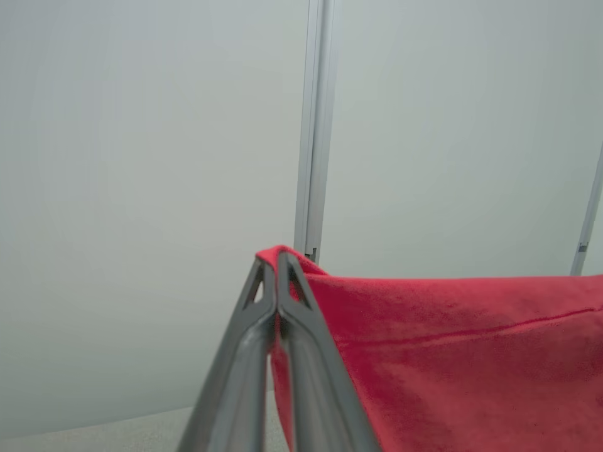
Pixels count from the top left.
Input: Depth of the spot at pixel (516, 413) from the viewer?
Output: Around 149 mm
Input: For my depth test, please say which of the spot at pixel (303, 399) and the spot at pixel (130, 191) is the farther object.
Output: The spot at pixel (130, 191)
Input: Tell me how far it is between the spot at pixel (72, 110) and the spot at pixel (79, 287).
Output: Around 268 mm
